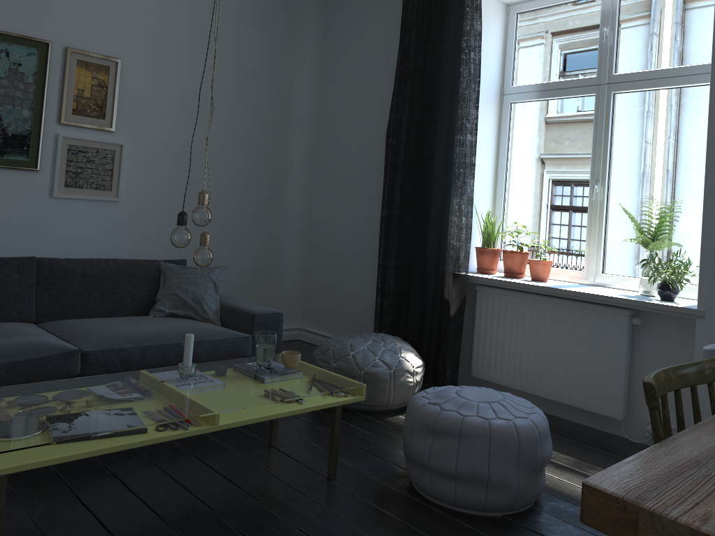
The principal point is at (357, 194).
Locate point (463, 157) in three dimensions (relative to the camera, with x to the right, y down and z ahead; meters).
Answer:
(0.68, -0.24, 3.97)

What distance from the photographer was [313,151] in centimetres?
534

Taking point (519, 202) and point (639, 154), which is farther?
point (519, 202)

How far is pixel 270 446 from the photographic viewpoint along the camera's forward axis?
9.35 ft

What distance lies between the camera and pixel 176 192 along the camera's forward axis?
447 centimetres

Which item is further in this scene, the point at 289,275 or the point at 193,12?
the point at 289,275

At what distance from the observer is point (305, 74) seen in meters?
5.25

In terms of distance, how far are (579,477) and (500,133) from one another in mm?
2467

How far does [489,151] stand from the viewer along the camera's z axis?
4481 mm

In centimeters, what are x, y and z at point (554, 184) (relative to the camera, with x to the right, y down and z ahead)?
(135, -7, 419)

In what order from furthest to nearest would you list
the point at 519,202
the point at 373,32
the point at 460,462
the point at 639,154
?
the point at 373,32 → the point at 519,202 → the point at 639,154 → the point at 460,462

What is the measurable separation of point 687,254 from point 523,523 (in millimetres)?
2001

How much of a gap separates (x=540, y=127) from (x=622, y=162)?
646mm

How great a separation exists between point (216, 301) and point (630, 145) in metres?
2.77

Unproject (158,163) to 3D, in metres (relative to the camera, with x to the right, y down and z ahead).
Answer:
(-1.42, -0.22, 4.38)

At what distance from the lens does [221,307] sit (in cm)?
385

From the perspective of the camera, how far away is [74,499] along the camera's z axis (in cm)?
222

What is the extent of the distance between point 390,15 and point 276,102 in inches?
45.4

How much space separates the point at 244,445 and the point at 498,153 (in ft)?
8.97

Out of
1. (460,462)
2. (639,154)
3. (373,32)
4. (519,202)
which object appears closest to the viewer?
(460,462)

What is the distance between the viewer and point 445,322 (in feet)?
13.2

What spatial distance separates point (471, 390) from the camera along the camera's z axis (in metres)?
2.64
